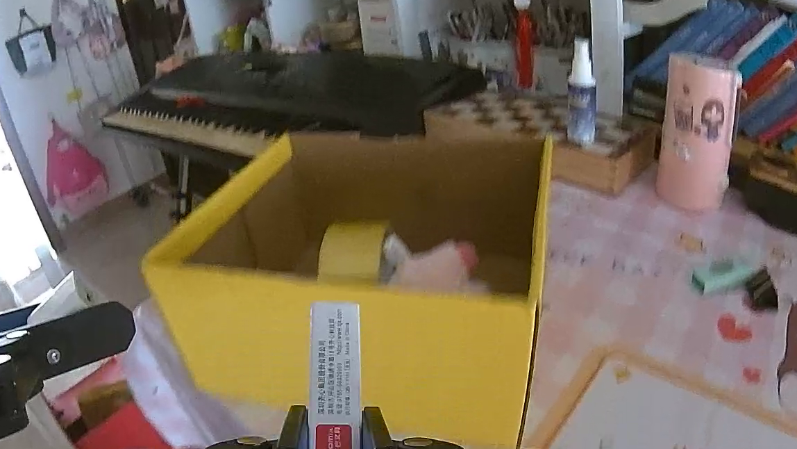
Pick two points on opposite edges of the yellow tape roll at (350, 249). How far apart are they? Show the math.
Physical size ≈ 4.4 cm
Edges: (319, 250), (383, 254)
Size in pixels = √((383 − 319)² + (254 − 250)²) = 64 px
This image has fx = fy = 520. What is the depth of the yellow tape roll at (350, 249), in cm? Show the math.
Depth = focal length × physical size ÷ size in pixels = 520 × 4.4 ÷ 64 = 35.8 cm
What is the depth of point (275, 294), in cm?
27.9
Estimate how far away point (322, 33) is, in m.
1.092
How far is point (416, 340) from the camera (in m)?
0.260
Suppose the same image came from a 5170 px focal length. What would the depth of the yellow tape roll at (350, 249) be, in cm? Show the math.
Depth = focal length × physical size ÷ size in pixels = 5170 × 4.4 ÷ 64 = 355.4 cm
